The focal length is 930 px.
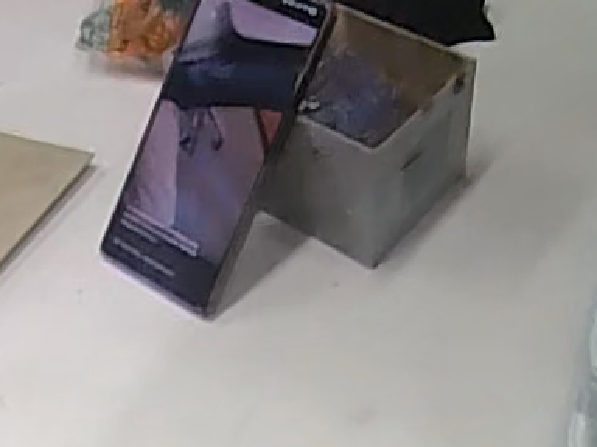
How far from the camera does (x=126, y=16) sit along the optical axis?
2.020 feet

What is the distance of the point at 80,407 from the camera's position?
43.6 centimetres

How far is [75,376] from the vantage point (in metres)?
0.449

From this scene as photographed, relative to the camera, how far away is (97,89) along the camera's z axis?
0.629 m

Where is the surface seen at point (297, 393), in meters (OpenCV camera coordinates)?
(0.000, 0.078, 0.431)

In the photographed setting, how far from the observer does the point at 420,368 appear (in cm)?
44.8

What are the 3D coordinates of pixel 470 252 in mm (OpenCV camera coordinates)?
(93, 16, 503)

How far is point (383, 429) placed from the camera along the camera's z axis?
42.3 centimetres

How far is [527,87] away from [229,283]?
0.877 ft

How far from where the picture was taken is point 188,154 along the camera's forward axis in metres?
0.476

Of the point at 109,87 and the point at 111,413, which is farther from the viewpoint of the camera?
the point at 109,87

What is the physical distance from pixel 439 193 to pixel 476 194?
30mm

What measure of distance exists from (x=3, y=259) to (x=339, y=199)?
178 mm

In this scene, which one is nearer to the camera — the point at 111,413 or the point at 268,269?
the point at 111,413

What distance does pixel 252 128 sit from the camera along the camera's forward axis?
45.6 centimetres

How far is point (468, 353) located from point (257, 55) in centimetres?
18.0

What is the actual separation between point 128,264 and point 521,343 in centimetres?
20.4

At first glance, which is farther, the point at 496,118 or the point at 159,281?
the point at 496,118

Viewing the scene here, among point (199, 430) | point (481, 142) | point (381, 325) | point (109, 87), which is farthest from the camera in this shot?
point (109, 87)

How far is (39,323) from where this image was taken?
47.1 cm

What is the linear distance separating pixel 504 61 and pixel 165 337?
0.318m

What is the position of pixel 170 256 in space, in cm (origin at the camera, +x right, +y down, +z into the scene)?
(-6.4, 1.7, 47.8)

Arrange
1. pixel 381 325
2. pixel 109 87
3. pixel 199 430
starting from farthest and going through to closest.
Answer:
pixel 109 87 > pixel 381 325 > pixel 199 430
